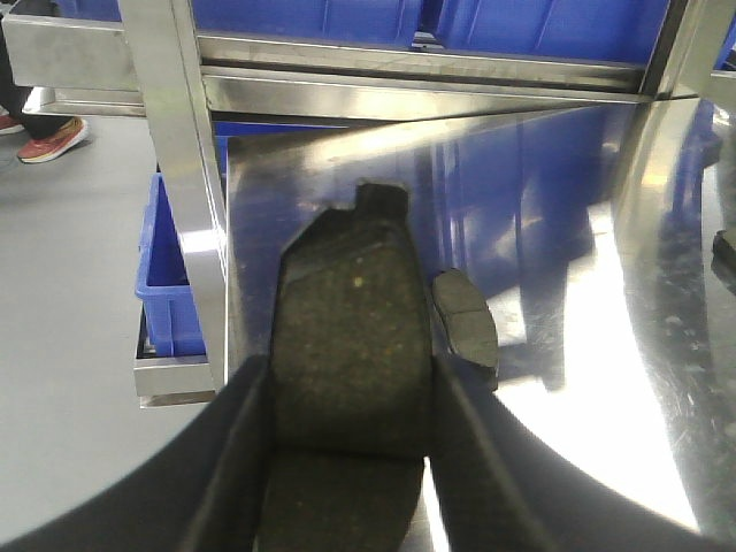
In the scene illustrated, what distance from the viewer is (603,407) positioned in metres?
0.36

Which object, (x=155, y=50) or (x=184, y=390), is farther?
(x=184, y=390)

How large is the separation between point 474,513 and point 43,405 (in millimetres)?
1480

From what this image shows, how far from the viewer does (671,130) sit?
65.9 centimetres

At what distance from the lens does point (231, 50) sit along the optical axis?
63.6 centimetres

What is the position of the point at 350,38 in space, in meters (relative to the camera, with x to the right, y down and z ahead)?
(-0.003, -0.279, 0.742)

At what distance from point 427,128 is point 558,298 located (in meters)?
0.30

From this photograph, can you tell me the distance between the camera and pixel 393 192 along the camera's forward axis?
118 millimetres

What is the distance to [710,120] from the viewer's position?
0.68 metres

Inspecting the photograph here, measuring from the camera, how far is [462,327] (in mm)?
401

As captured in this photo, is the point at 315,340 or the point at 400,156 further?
the point at 400,156

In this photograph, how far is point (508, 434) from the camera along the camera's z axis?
0.09m

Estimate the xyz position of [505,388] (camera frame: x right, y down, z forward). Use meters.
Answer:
(0.100, 0.089, 0.371)

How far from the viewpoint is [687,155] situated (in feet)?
2.01

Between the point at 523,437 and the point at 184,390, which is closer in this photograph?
the point at 523,437

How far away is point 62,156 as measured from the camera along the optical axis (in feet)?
7.38

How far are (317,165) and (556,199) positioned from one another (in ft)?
0.79

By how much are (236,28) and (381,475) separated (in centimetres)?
68.9

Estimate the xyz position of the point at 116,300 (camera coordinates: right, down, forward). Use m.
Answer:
(-0.665, 0.139, 1.605)

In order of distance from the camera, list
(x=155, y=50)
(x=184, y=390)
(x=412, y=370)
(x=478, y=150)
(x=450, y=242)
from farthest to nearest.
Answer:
1. (x=184, y=390)
2. (x=478, y=150)
3. (x=155, y=50)
4. (x=450, y=242)
5. (x=412, y=370)

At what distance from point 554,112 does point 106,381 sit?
3.907 ft

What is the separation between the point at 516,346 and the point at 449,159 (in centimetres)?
26.5

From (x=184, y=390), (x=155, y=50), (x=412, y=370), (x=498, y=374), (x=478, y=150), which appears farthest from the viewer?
(x=184, y=390)
